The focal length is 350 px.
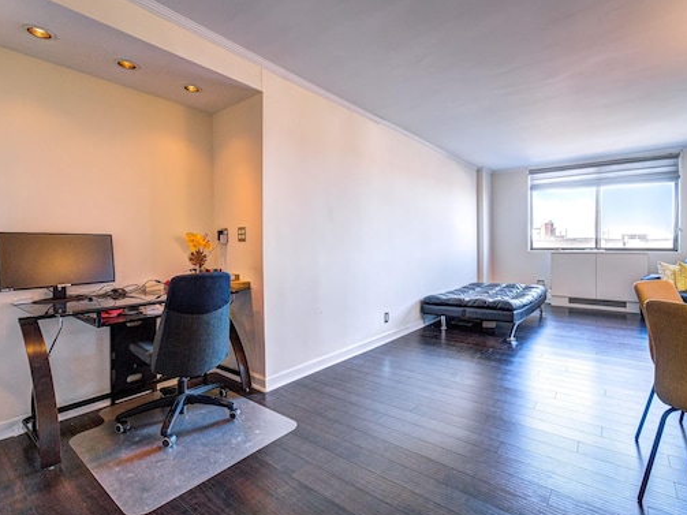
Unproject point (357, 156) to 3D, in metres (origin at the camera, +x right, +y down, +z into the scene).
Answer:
(0.16, -1.09, 3.76)

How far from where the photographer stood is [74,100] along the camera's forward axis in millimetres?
2629

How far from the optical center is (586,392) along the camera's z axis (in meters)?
2.64

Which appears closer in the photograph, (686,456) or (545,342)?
(686,456)

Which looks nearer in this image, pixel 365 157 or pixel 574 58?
pixel 574 58

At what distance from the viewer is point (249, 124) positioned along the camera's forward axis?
3.01 m

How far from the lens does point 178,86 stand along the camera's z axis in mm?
2848

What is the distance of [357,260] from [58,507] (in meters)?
2.73

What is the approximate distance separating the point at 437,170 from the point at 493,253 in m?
2.67

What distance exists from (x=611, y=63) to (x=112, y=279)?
4144mm

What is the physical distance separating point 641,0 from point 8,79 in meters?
3.88

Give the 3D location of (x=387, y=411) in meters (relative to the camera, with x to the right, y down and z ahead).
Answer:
(0.32, 1.09, 2.50)

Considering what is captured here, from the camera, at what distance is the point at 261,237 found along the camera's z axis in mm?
2899

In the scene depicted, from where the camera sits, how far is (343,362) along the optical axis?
3517 mm

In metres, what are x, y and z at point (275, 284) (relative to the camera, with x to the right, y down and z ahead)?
(-0.56, 0.22, 2.99)

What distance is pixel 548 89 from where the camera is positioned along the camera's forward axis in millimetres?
3113

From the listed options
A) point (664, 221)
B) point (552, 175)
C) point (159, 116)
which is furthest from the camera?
point (552, 175)

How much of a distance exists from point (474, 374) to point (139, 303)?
2705 millimetres

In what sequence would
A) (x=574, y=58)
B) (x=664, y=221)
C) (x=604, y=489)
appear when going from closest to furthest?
(x=604, y=489), (x=574, y=58), (x=664, y=221)

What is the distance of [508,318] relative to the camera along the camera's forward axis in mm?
4094

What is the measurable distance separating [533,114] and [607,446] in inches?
128

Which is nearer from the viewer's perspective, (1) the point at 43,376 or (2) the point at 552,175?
(1) the point at 43,376

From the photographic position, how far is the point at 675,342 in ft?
4.67
